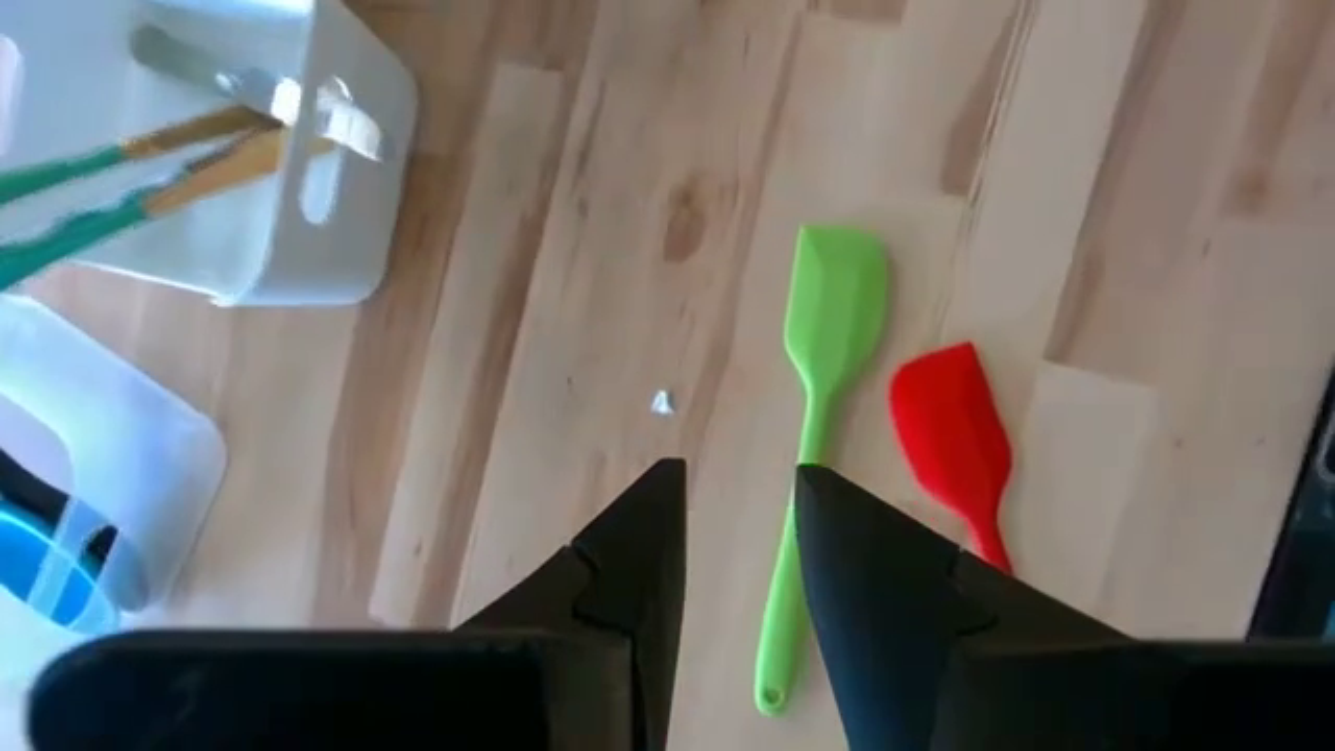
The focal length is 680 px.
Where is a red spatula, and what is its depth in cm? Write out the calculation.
Pixel: (954, 443)
Endpoints: (916, 481), (1011, 448)
Apparent span = √((1011 − 916)² + (481 − 448)²) = 101 px
Real span ≈ 3.9 cm
Depth = focal length × real span / apparent span = 680 × 3.9 / 101 = 26.3 cm
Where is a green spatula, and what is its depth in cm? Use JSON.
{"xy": [820, 407], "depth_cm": 28.1}
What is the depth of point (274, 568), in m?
0.350
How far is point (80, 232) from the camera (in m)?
0.301
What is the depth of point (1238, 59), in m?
0.251
